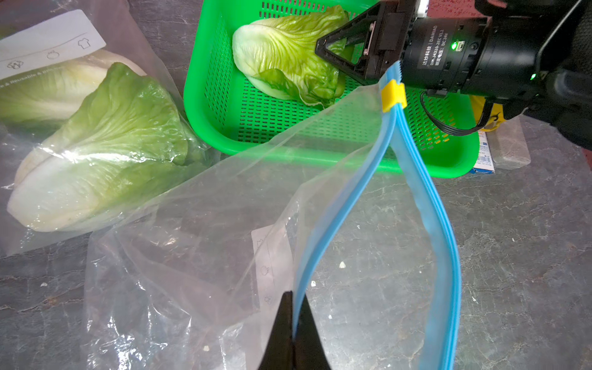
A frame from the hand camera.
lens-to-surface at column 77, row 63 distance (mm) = 194
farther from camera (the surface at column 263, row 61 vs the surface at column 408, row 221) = surface at column 408, row 221
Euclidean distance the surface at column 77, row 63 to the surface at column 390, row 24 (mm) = 289
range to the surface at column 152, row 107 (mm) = 202
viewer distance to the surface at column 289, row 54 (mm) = 280
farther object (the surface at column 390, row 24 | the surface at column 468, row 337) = surface at column 468, row 337
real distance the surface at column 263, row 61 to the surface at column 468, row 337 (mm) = 475
